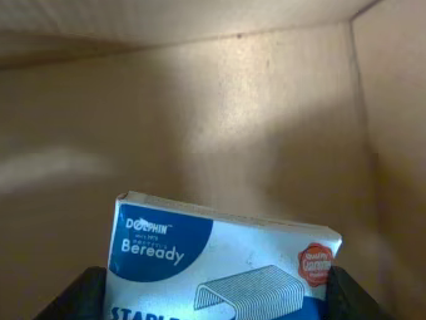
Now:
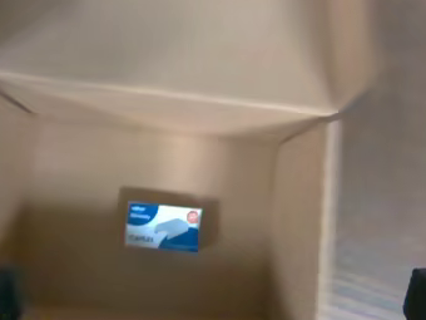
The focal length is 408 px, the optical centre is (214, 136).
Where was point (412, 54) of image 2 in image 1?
out of view
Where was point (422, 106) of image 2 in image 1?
out of view
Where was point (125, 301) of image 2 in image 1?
out of view
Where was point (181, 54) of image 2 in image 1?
out of view
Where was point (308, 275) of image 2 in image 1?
out of view
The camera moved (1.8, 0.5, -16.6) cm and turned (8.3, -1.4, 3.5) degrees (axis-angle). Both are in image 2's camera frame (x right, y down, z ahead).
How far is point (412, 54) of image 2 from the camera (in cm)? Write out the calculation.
Match in image 1: out of view, so can't triangulate
Depth ≈ 35.2 cm
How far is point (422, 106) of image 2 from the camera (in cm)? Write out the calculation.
Match in image 1: out of view, so can't triangulate
Depth ≈ 34.5 cm
